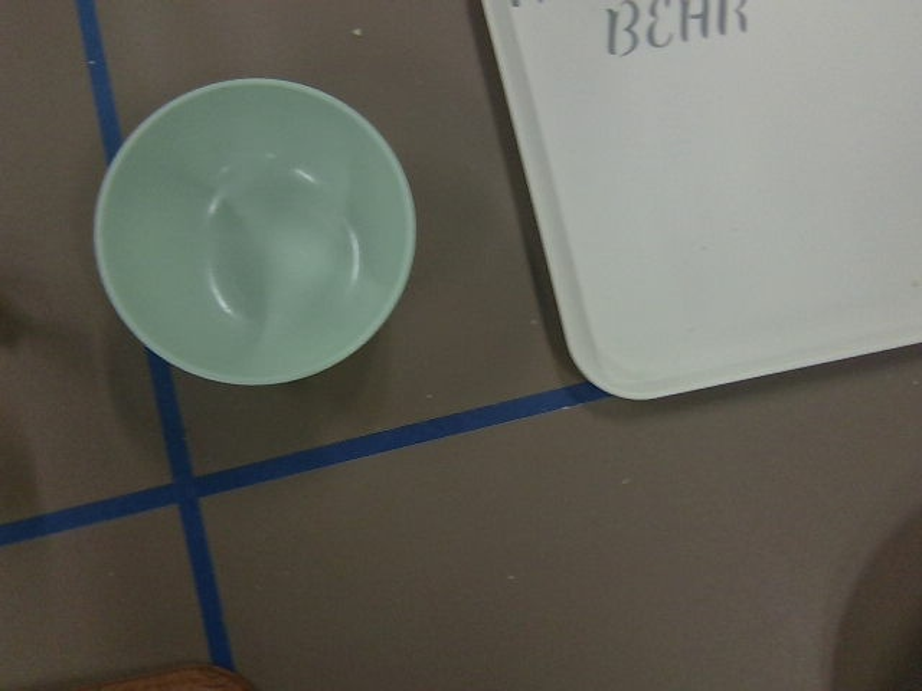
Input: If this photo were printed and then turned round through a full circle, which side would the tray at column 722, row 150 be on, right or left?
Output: Right.
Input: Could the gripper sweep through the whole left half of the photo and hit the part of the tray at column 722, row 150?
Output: No.
